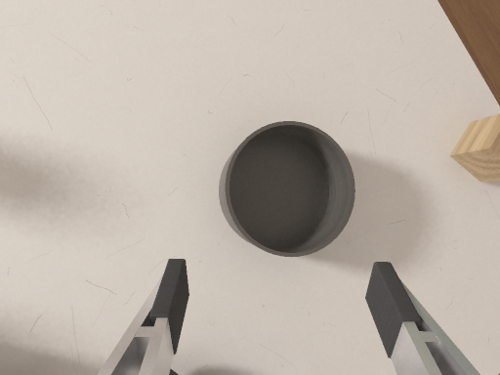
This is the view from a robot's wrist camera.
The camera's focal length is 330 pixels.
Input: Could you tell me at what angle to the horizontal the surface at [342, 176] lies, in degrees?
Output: 90°.
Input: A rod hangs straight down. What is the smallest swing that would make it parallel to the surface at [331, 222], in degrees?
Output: 0°.
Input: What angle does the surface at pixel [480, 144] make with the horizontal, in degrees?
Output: 90°.
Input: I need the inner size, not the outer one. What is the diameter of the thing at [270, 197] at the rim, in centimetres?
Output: 9.6 centimetres.
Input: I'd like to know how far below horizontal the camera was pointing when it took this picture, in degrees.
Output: 78°.
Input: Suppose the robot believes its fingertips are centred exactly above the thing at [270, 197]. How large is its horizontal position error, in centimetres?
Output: 6.1 centimetres.
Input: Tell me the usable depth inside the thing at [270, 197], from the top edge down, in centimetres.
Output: 4.0 centimetres.
